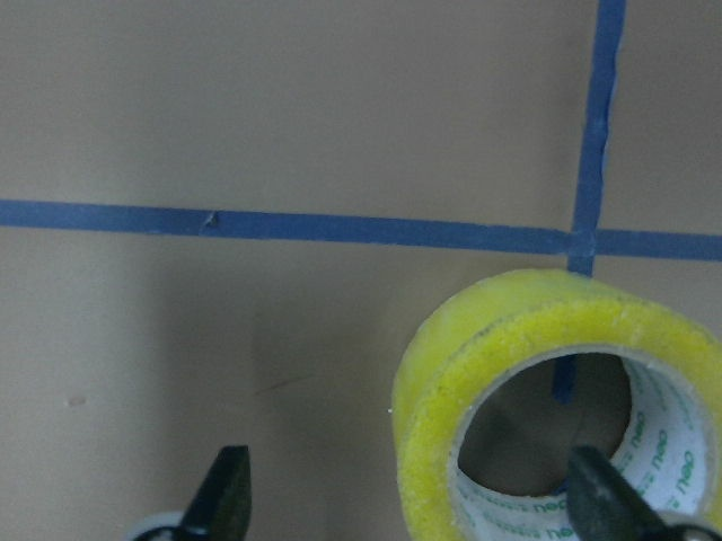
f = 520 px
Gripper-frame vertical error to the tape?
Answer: Up by 0.048 m.
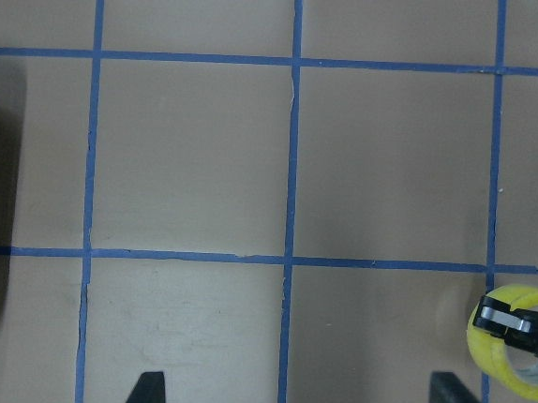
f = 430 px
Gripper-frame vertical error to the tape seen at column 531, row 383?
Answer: Down by 0.113 m.
